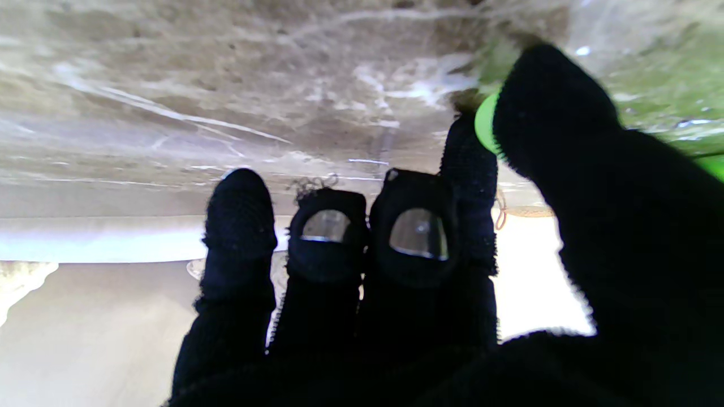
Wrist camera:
Relative to the camera, is the surface at [367, 89] nearer than the surface at [150, 201]?
=> Yes.
depth of the surface at [535, 24]
Answer in meters.
=> Approx. 0.070 meters.
Who's closer to the camera, the surface at [9, 204] or the surface at [498, 82]?
=> The surface at [498, 82].
How much distance separates the camera from the surface at [543, 41], in meters?
=> Approx. 0.075 meters.
What's the depth of the surface at [165, 35] in this frame, in meters?
=> Approx. 0.077 meters.
Say how far the surface at [498, 82] is from the surface at [367, 89]. Answer in meters.
=> Approx. 0.041 meters.
